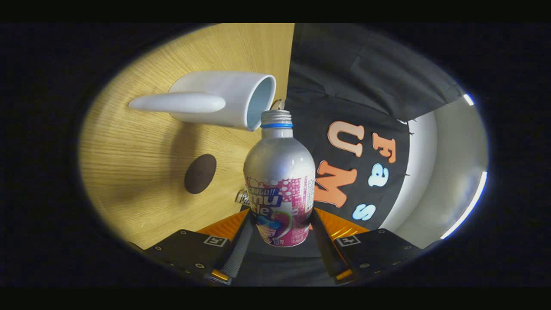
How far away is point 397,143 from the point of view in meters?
0.739

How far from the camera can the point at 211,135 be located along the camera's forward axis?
25.6 cm

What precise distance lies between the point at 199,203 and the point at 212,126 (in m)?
0.222

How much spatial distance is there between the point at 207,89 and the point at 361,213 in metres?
1.104

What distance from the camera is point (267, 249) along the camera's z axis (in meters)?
0.819

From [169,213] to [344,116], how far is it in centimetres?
96.1

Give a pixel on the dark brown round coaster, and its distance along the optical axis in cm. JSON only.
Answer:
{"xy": [200, 173], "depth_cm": 27.2}

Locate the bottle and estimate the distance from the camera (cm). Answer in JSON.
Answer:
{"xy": [280, 181], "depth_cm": 10.4}

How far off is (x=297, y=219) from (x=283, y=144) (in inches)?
3.04

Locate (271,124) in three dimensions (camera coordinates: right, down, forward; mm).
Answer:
(-6, -33, 107)

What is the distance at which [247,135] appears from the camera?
457mm

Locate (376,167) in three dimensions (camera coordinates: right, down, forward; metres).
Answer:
(0.651, 0.054, 0.787)

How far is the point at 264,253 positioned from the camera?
31.94 inches

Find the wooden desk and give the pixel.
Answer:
[142, 141]

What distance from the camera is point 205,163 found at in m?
0.277

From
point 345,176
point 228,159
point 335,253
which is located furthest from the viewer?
point 345,176

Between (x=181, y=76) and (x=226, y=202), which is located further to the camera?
(x=226, y=202)

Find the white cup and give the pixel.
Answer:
(224, 99)

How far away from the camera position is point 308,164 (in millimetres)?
112

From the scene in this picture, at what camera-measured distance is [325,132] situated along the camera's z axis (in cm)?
82.3

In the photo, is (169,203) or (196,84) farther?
(169,203)
